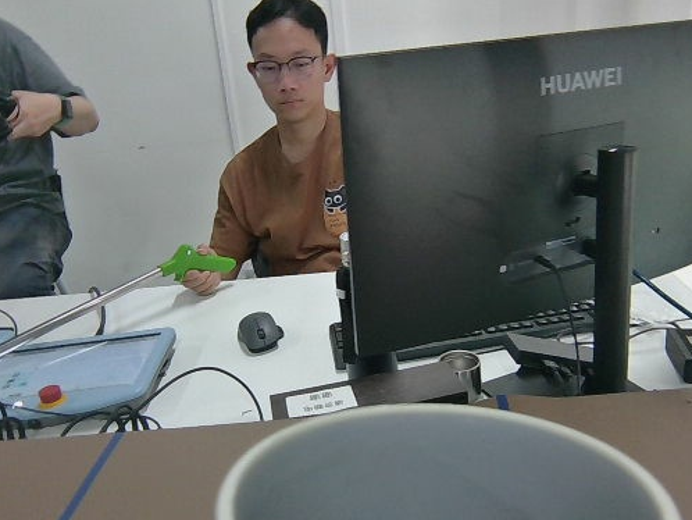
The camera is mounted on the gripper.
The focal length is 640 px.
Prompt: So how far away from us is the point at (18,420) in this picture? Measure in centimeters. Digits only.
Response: 80.5

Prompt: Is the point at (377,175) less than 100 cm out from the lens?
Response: yes

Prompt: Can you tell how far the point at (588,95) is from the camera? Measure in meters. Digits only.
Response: 0.689

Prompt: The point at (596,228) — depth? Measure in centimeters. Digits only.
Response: 68.5

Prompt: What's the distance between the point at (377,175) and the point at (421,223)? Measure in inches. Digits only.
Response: 2.9

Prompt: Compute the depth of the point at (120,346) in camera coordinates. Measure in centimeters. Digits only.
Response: 105.5

